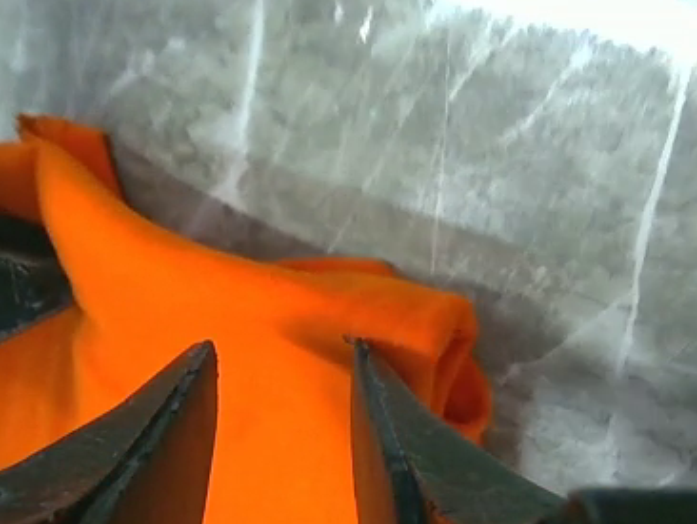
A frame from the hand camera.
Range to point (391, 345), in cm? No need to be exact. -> About 15 cm.
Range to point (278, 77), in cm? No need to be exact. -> About 19 cm.
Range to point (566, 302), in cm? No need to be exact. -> About 15 cm.
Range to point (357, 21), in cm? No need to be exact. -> About 18 cm.
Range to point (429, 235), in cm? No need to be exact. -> About 17 cm.
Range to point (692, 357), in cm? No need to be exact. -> About 14 cm.
